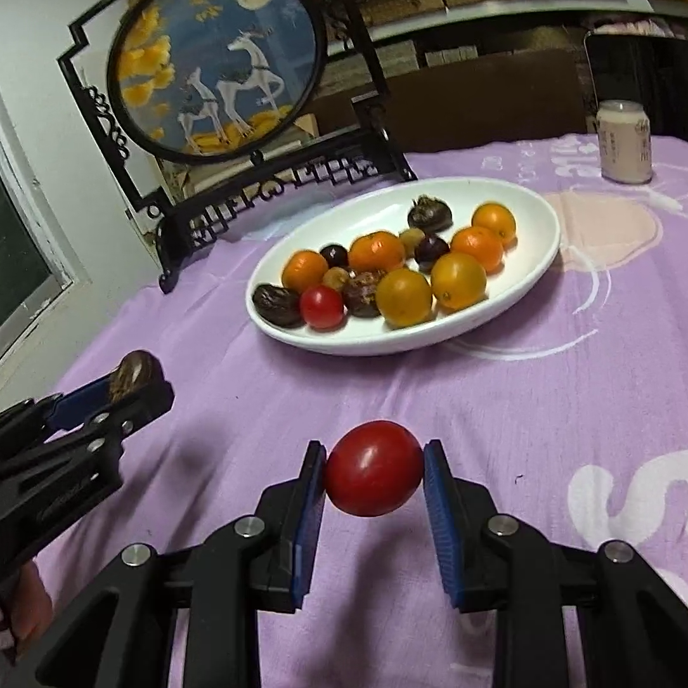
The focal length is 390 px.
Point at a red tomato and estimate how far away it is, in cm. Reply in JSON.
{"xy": [375, 477], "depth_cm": 10.8}
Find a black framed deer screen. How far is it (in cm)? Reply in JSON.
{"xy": [215, 59], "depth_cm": 37.1}
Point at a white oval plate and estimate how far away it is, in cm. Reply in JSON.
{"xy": [542, 226], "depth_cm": 27.1}
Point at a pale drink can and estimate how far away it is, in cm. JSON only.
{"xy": [626, 140], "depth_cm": 30.8}
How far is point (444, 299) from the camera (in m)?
0.24
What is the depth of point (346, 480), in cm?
10.9
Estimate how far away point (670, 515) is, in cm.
11.8
